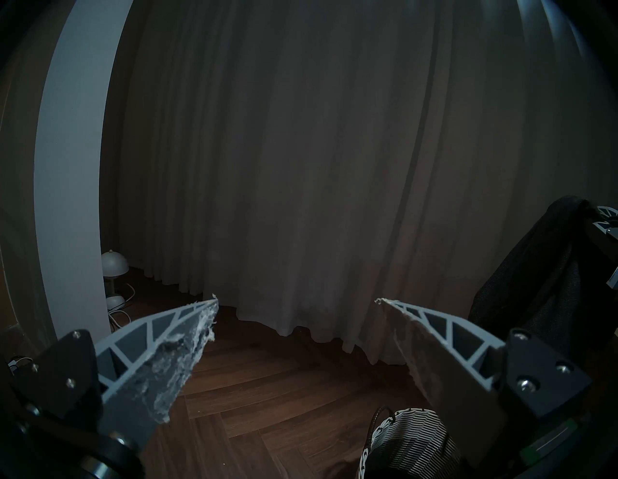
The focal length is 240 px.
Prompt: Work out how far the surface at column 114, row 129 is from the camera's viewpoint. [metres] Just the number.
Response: 1.263

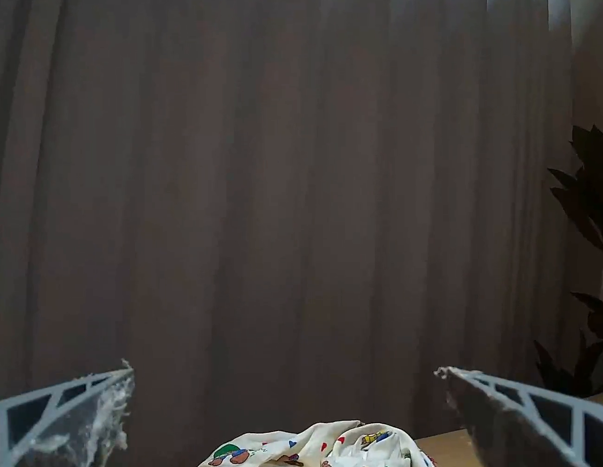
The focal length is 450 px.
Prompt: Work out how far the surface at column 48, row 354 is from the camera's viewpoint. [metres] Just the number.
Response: 0.827

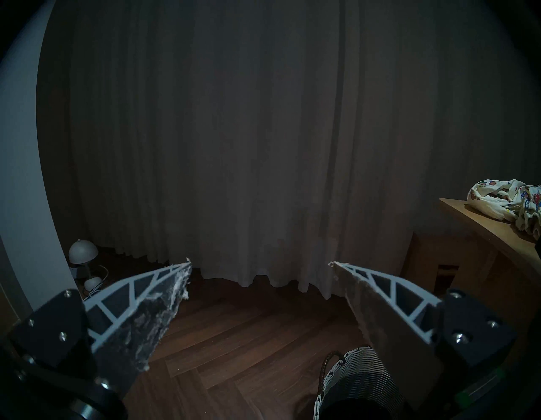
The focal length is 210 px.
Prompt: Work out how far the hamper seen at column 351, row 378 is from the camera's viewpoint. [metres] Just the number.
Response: 0.530

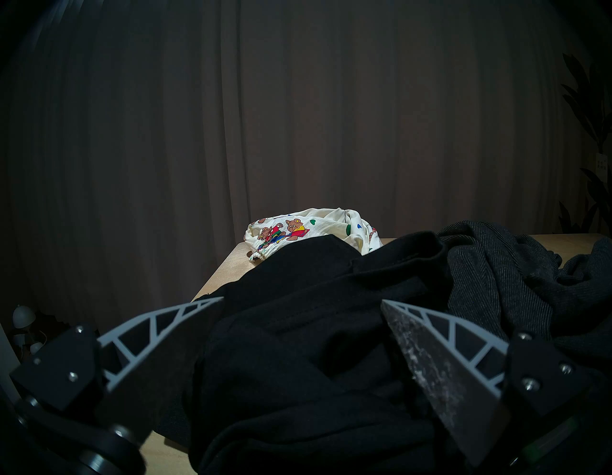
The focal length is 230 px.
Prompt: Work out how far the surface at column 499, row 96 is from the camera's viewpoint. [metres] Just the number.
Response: 0.834

